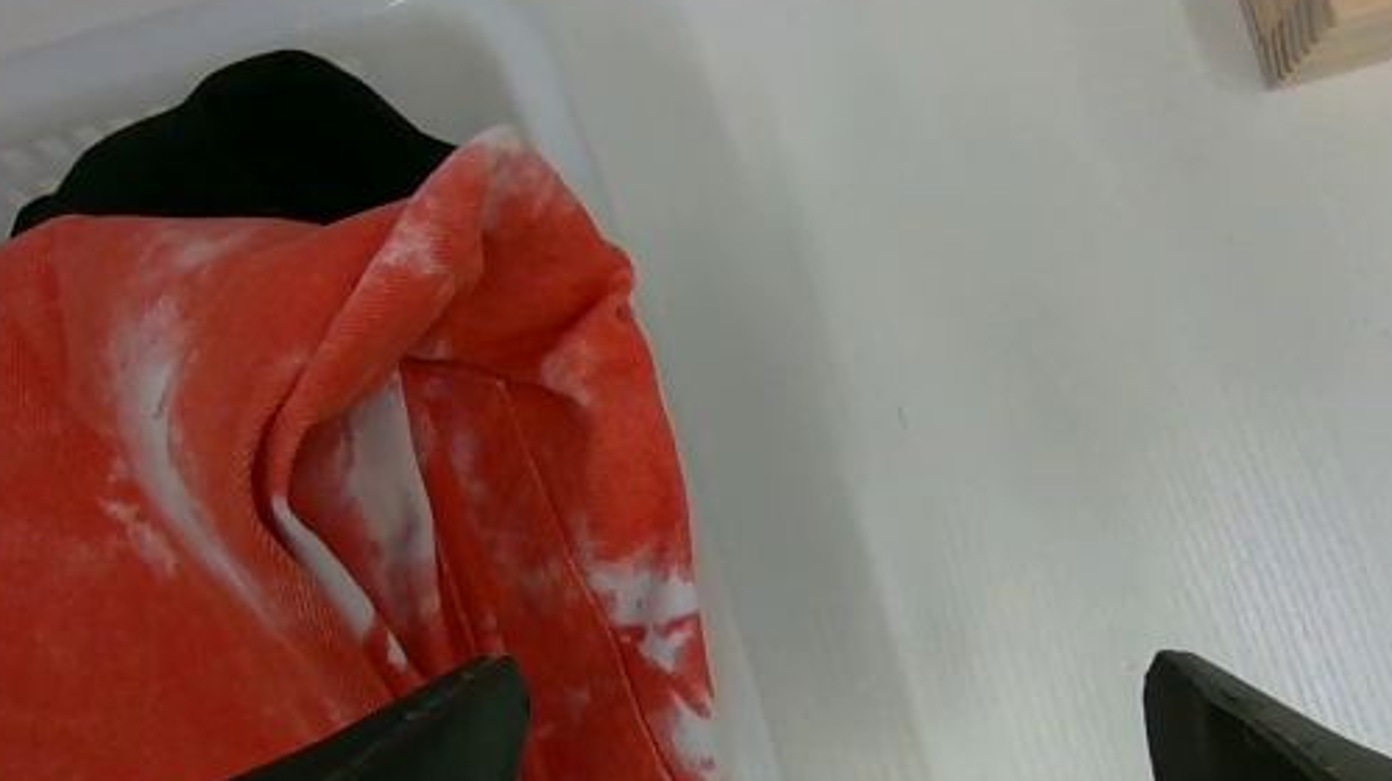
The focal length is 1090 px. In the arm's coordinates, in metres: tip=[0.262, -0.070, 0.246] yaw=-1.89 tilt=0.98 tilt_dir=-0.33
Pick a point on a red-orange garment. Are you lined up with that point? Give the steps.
Red-orange garment: pixel (260, 472)
Spot straight below the gripper: (824, 670)
Error right in the image ≈ -0.097 m
Error up in the image ≈ 0.034 m
Image right, in the arm's axes = (cos(yaw), sin(yaw)) = (cos(-1.89), sin(-1.89)) = (-0.314, -0.949)
Image up, in the arm's axes = (-sin(yaw), cos(yaw)) = (0.949, -0.314)
Move = error right × image right + error up × image up = -0.097 × (-0.314, -0.949) + 0.034 × (0.949, -0.314) = (0.063, 0.081) m
New position = tip + move = (0.262, -0.070) + (0.063, 0.081) = (0.325, 0.011) m
Length of the move = √(0.063² + 0.081²) = 0.103 m
Lined up (within 0.02 m)? 0.103 ≥ 0.02, so no
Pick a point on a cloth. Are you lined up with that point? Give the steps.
Cloth: pixel (285, 138)
Spot straight below the gripper: (824, 670)
Error right in the image ≈ -0.130 m
Error up in the image ≈ 0.128 m
Image right, in the arm's axes = (cos(yaw), sin(yaw)) = (cos(-1.89), sin(-1.89)) = (-0.314, -0.949)
Image up, in the arm's axes = (-sin(yaw), cos(yaw)) = (0.949, -0.314)
Move = error right × image right + error up × image up = -0.130 × (-0.314, -0.949) + 0.128 × (0.949, -0.314) = (0.162, 0.083) m
New position = tip + move = (0.262, -0.070) + (0.162, 0.083) = (0.424, 0.013) m
Length of the move = √(0.162² + 0.083²) = 0.182 m
Lined up (within 0.02 m)? 0.182 ≥ 0.02, so no
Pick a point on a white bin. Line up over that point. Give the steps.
White bin: pixel (433, 40)
Spot straight below the gripper: (824, 670)
Error right in the image ≈ -0.103 m
Error up in the image ≈ 0.166 m
Image right, in the arm's axes = (cos(yaw), sin(yaw)) = (cos(-1.89), sin(-1.89)) = (-0.314, -0.949)
Image up, in the arm's axes = (-sin(yaw), cos(yaw)) = (0.949, -0.314)
Move = error right × image right + error up × image up = -0.103 × (-0.314, -0.949) + 0.166 × (0.949, -0.314) = (0.190, 0.046) m
New position = tip + move = (0.262, -0.070) + (0.190, 0.046) = (0.452, -0.024) m
Length of the move = √(0.190² + 0.046²) = 0.195 m
Lined up before the move (within 0.02 m)? 0.195 ≥ 0.02, so no
